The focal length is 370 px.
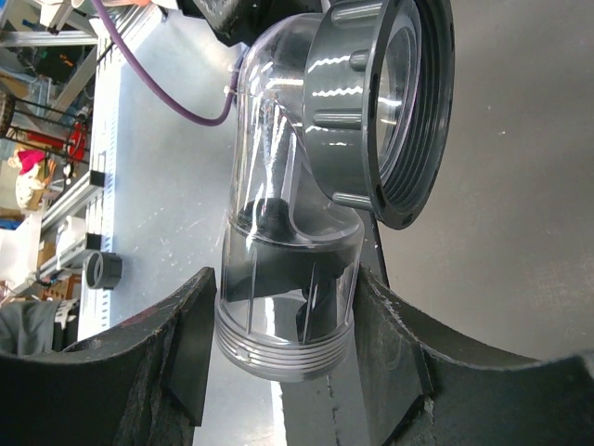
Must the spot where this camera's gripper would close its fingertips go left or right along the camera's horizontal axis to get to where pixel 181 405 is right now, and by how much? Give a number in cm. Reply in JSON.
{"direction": "left", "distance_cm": 2.5}

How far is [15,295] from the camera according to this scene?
833mm

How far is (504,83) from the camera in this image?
0.796ft

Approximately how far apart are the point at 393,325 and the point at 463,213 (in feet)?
0.603

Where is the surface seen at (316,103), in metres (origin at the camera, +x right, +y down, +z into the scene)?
(0.005, -0.029, 0.087)

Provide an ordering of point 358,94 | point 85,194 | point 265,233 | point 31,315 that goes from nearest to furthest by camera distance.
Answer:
point 358,94 → point 265,233 → point 85,194 → point 31,315

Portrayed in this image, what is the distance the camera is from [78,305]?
0.911 meters

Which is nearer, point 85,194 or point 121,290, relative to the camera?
point 121,290

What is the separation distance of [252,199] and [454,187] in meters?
0.189

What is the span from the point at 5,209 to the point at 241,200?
390.3 cm

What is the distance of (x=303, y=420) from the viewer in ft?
0.977

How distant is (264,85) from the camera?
3.91 inches

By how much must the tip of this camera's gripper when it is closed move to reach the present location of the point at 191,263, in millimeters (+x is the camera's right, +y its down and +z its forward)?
(-124, 25, 291)

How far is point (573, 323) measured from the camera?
0.199 meters

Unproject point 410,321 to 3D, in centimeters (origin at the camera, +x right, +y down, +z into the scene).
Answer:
(2.9, 2.4, 9.2)

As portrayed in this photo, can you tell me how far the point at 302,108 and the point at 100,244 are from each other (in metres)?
0.633

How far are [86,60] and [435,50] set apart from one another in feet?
11.093

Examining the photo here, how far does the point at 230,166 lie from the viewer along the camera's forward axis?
0.423 meters

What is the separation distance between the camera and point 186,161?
1.610 feet

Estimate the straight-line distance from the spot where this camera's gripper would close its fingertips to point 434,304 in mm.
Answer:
145

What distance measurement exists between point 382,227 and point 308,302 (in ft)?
0.598

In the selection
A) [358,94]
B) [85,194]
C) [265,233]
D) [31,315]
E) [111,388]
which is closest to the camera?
[111,388]

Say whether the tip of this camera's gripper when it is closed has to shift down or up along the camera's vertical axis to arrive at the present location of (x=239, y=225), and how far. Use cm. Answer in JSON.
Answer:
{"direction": "up", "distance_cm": 2.0}

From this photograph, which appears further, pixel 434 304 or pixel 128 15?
pixel 128 15

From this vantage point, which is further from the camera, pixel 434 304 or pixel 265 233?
pixel 434 304

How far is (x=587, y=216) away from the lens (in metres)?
0.202

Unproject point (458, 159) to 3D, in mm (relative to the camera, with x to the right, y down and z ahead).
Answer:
(114, -47, 255)
